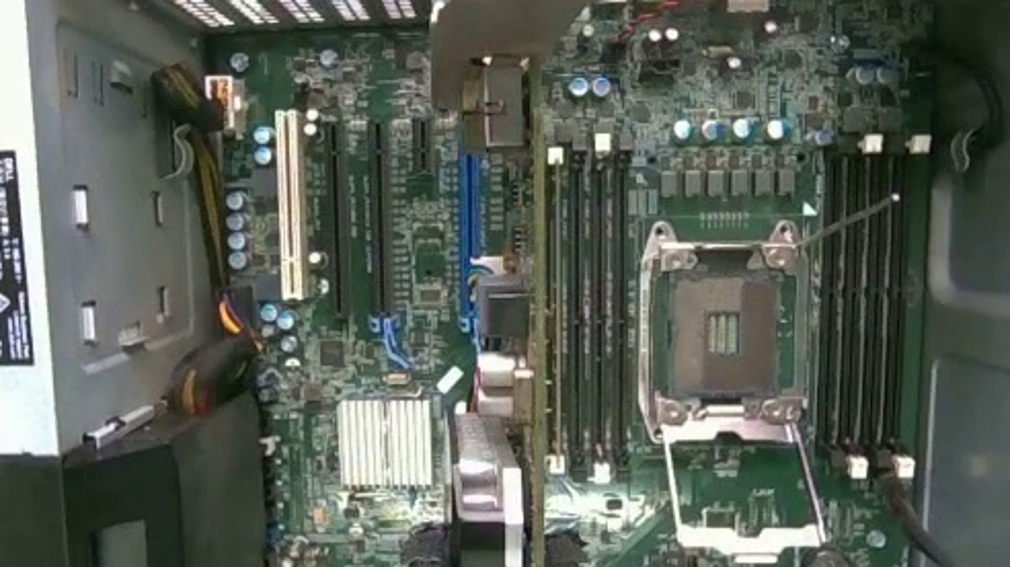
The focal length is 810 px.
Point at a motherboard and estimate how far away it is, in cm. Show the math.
Pixel: (731, 233)
Opposite edges: (235, 292), (920, 292)
Span in pixels = 920 - 235 = 685 px
True span ≈ 31.5 cm
Depth = focal length * true span / span in pixels = 810 * 31.5 / 685 = 37.2 cm
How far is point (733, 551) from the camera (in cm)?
32.9
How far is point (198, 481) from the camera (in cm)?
29.5
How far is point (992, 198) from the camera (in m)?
0.322
